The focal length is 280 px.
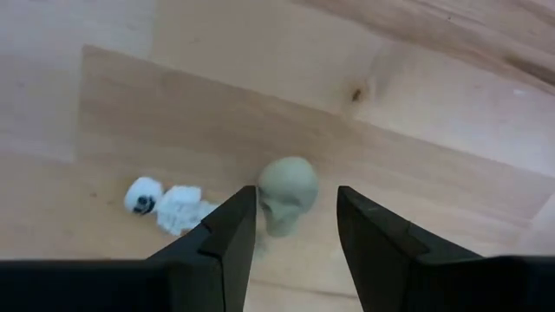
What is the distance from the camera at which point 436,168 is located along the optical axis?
12.3 centimetres

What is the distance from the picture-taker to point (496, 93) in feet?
0.366

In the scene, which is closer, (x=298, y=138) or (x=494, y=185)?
(x=298, y=138)

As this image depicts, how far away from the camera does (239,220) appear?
0.250 feet

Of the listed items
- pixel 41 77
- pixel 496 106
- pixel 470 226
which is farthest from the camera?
pixel 470 226

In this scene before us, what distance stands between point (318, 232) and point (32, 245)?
122 millimetres

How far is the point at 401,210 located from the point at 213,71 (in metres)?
0.102

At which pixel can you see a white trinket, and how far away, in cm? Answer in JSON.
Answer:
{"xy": [169, 205], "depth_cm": 10.4}

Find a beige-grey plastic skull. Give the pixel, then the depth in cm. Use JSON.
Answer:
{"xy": [288, 195], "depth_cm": 11.4}

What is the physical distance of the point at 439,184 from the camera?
5.00 inches

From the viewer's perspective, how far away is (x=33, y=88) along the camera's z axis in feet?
0.305

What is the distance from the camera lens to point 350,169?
11.9 cm

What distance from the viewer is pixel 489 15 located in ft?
0.325

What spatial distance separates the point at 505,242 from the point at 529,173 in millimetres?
41

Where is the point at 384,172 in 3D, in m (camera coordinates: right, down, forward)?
(0.046, 0.008, 0.121)

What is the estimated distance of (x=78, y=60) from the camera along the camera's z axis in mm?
91

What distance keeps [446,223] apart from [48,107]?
0.567 feet

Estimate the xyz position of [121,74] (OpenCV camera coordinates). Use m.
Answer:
(-0.052, -0.027, 0.094)

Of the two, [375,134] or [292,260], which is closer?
[375,134]
